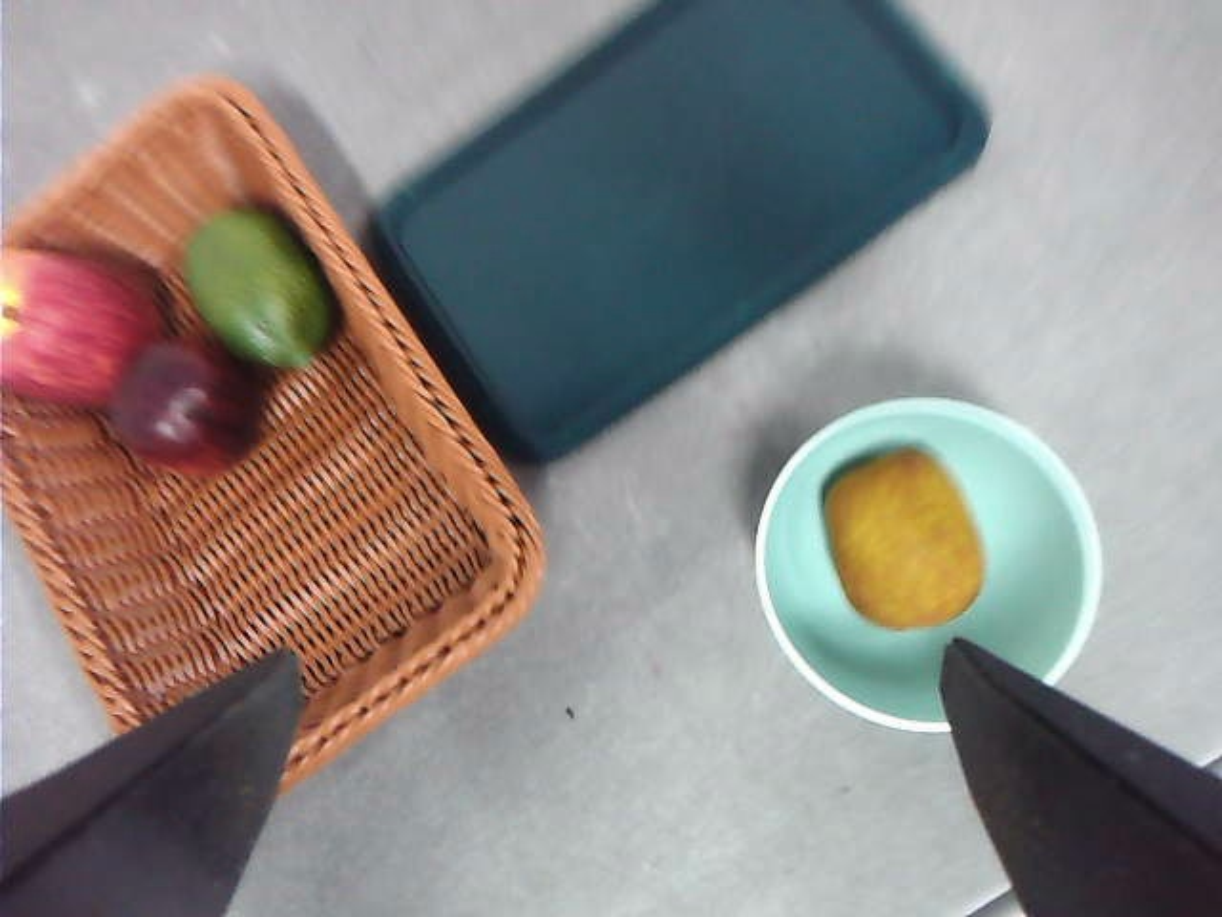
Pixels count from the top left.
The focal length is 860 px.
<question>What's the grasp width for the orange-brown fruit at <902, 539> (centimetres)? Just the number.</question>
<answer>5.4</answer>
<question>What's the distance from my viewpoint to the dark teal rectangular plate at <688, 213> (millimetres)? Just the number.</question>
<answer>410</answer>
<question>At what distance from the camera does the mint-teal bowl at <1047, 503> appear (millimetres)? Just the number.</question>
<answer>338</answer>
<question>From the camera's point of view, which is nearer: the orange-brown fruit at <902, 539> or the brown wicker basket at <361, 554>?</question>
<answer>orange-brown fruit</answer>
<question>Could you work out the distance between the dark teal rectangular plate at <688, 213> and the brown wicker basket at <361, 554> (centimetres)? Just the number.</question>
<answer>22.4</answer>
